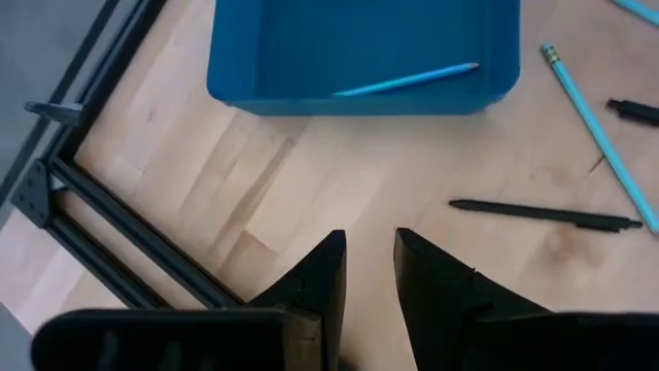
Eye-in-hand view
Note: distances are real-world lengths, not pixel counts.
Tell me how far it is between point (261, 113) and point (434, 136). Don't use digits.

Seventeen centimetres.

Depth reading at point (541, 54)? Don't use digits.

Thirty centimetres.

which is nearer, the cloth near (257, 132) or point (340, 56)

No cloth in view.

